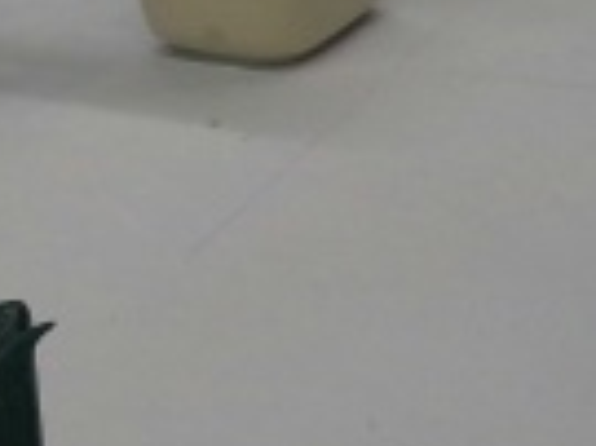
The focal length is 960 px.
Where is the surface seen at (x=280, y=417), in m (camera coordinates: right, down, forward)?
(-0.004, 0.042, 0.203)

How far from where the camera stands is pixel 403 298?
0.771 feet

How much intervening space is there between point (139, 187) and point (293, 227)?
2.31 inches

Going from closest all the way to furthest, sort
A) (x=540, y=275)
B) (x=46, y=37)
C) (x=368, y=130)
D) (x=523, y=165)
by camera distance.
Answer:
(x=540, y=275) → (x=523, y=165) → (x=368, y=130) → (x=46, y=37)

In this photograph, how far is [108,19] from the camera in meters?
0.442

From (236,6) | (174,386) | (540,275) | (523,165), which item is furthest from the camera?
(236,6)

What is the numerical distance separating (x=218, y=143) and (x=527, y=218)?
110 millimetres

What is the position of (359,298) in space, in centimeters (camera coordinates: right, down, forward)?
(1.5, 1.9, 23.7)

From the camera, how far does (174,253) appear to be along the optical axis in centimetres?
26.6

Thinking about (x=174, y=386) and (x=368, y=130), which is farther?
(x=368, y=130)

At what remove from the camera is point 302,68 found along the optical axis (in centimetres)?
36.8

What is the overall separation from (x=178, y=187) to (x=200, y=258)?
0.141 ft

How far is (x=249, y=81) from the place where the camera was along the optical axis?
1.192ft

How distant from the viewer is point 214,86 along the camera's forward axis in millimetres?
365

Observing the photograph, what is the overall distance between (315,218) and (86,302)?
0.223 ft

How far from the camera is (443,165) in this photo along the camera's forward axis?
29.1 centimetres

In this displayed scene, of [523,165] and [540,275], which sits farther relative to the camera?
[523,165]

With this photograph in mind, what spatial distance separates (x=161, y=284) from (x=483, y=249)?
8.5cm

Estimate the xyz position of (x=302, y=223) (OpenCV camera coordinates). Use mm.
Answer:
(1, 1, 272)

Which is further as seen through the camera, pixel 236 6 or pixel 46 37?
pixel 46 37

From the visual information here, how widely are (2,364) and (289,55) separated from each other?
0.951 feet

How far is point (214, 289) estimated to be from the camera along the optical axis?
0.248 m

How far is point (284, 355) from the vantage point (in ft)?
0.725
